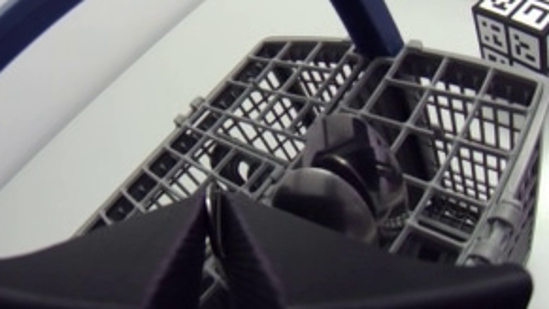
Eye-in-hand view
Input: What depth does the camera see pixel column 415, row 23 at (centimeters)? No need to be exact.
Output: Around 36 centimeters.
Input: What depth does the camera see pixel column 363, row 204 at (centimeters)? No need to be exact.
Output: Around 10 centimeters.
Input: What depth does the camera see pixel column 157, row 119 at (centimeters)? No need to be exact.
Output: Around 46 centimeters.
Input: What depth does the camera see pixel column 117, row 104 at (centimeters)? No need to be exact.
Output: Around 53 centimeters.
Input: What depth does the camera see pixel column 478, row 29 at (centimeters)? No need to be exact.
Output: Around 26 centimeters.
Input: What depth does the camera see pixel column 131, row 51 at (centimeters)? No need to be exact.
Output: Around 61 centimeters.
